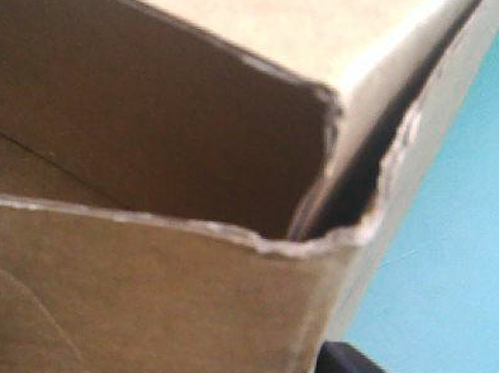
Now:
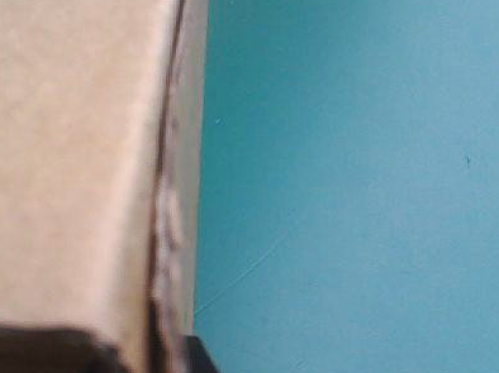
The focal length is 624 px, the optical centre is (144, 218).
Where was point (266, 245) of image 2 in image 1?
[403, 256]
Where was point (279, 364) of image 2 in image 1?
[386, 359]
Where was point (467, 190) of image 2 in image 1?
out of view
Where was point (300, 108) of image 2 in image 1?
[471, 144]
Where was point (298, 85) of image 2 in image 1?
[474, 123]
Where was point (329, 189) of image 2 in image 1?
[478, 225]
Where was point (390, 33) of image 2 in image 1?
out of view
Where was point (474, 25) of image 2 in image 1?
out of view
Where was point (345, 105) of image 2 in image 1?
out of view
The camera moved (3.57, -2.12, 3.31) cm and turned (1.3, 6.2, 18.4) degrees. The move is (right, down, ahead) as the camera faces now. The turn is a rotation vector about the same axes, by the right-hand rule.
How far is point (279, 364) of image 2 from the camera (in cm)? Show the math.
In image 1: (386, 359)
Lens distortion: small
Corrected for the turn = (386, 359) rotated by (-1.3, -6.2, -18.4) degrees = (346, 298)
Disparity in x = 346 - 279 = 67 px
Pixels from centre = 346 - 144 = 202 px
Depth = (focal length * move right - pixels from centre * move ahead) / disparity = (624 * 3.57 - 202 * 3.31) / 67 = (2227.68 - 668.62) / 67 = 1559.06 / 67 = 23.3 cm
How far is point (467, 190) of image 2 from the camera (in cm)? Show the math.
In image 1: out of view, so can't triangulate
Estimated depth ~ 26.9 cm
